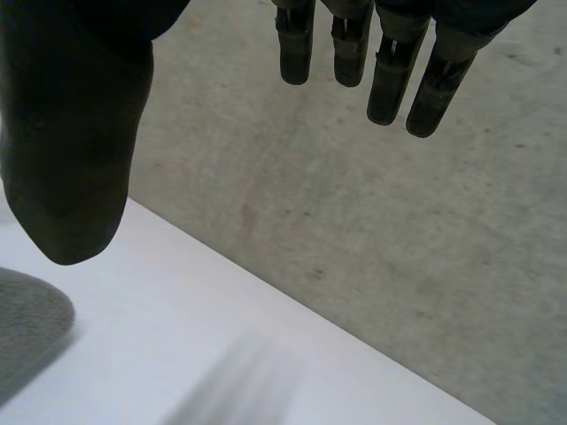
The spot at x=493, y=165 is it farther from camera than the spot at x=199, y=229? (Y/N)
N.
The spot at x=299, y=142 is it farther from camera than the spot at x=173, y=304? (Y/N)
Y.
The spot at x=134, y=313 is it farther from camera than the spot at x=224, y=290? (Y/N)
N.
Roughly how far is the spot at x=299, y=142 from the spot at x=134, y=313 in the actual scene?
About 0.414 m.
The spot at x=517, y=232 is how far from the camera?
About 0.587 m.
